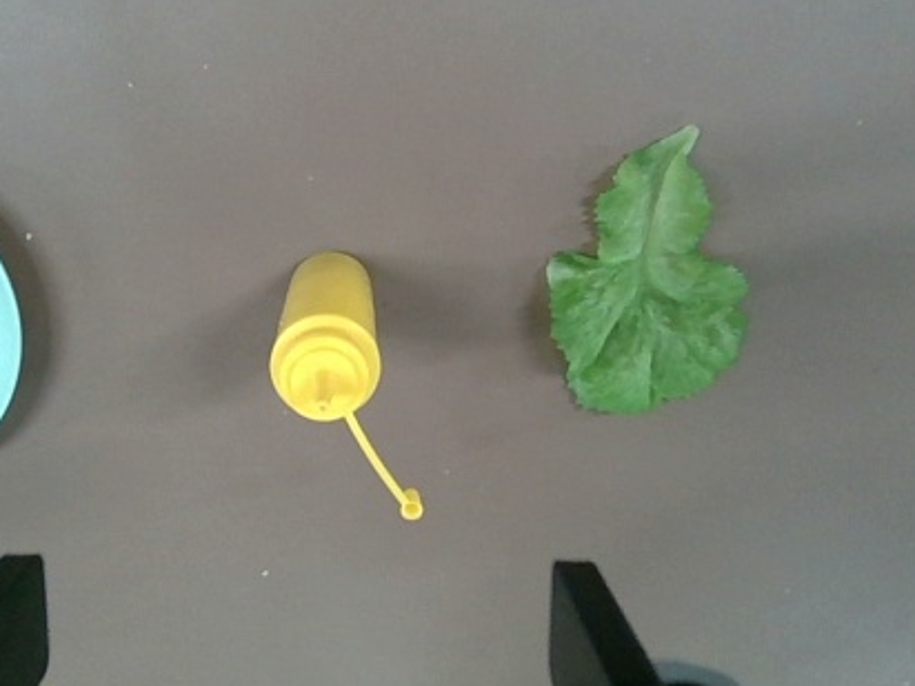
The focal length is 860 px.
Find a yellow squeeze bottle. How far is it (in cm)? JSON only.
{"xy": [325, 362], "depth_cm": 35.4}
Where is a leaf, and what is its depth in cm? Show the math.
Location: (647, 318)
Endpoints: (551, 305), (703, 257)
Apparent span = √((703 − 551)² + (305 − 257)²) = 159 px
Physical span ≈ 8.8 cm
Distance from the camera = focal length × physical span ÷ apparent span = 860 × 8.8 ÷ 159 = 47.6 cm
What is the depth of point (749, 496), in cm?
54.0
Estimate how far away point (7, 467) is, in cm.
52.8
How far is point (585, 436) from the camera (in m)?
0.528
